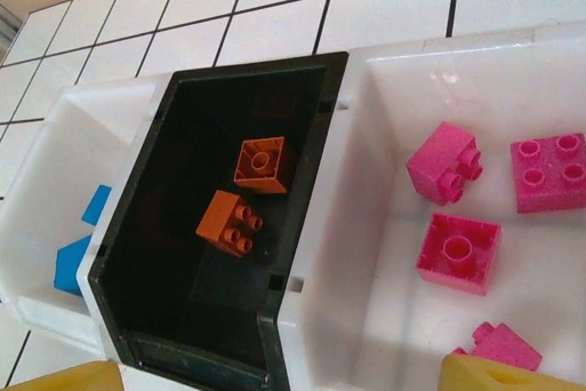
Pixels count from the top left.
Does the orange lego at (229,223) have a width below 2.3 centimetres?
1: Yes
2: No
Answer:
2
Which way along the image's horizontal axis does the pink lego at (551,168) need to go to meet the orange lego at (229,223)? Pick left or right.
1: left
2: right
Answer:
1
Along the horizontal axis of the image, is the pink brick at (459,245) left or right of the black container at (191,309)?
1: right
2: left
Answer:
1
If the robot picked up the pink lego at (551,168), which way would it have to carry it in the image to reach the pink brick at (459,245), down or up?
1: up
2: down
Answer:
2
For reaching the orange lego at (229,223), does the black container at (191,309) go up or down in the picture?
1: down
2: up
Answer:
2
